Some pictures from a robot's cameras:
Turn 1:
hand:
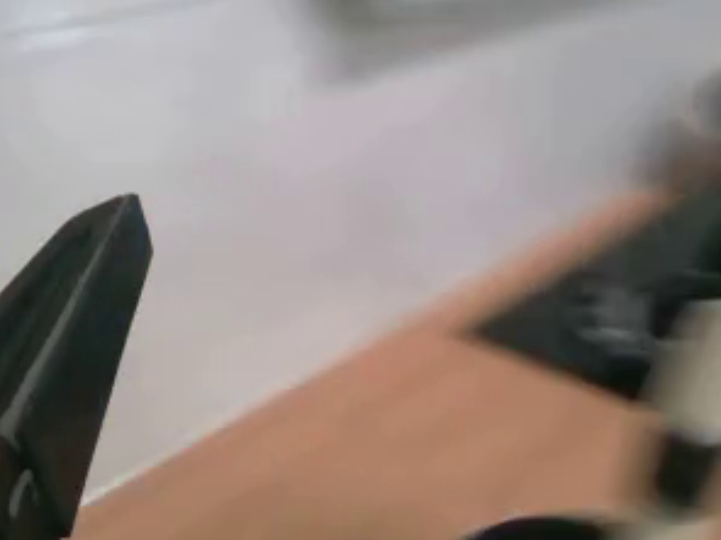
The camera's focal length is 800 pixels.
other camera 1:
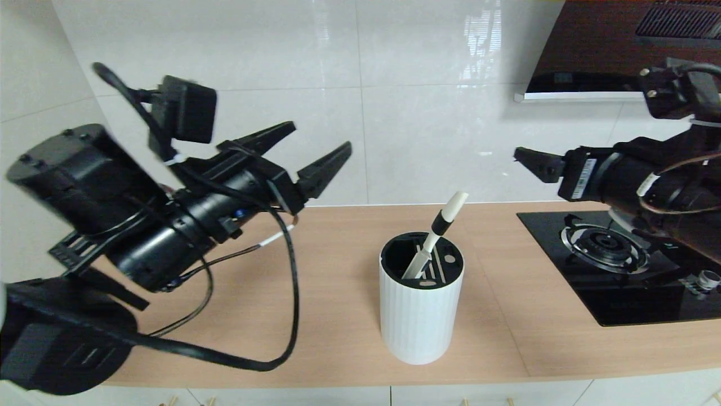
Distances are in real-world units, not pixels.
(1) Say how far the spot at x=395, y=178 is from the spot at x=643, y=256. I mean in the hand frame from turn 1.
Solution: 39.9 cm.
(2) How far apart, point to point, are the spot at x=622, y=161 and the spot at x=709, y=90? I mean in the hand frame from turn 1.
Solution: 27.0 cm.
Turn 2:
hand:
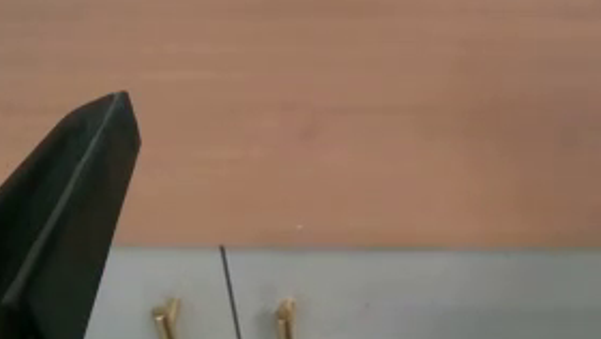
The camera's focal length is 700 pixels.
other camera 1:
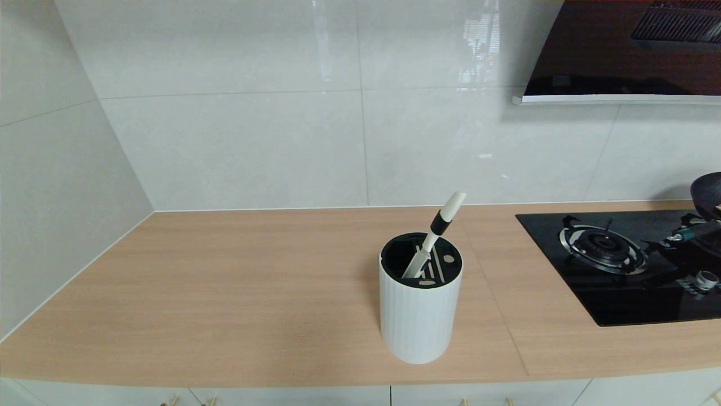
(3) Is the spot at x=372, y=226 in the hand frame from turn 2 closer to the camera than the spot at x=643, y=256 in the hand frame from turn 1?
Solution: Yes.
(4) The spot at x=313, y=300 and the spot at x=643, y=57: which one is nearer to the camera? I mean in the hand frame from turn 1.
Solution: The spot at x=313, y=300.
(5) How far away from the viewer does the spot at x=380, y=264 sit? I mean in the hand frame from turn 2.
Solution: 42.3 cm.
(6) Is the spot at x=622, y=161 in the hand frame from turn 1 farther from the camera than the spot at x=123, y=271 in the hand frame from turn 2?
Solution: Yes.
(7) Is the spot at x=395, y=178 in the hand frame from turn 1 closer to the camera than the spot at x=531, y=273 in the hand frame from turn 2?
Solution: No.
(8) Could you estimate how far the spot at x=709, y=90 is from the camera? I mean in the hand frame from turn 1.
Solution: 132.6 cm.
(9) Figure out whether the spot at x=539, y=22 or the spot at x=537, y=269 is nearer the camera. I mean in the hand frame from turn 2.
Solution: The spot at x=537, y=269.
